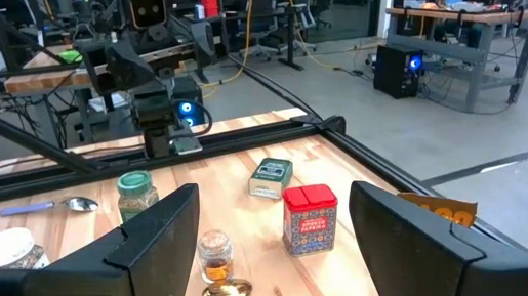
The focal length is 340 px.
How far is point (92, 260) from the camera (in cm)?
6.0
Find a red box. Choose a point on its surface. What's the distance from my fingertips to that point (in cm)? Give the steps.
Where the fingertips would meet: pixel (282, 200), depth ≈ 10.9 cm
Red box: pixel (310, 201), depth ≈ 41.9 cm
Forward = object depth - fingertip depth = 41.9 - 10.9 = 31.0 cm
Right of the fingertips ≈ 6.5 cm
Down from the fingertips ≈ 5.4 cm
Total distance = √(forward² + right² + down²) = √(31.0² + 6.5² + 5.4²) = 32.1 cm
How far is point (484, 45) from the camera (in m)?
2.812
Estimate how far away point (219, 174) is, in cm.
64.8
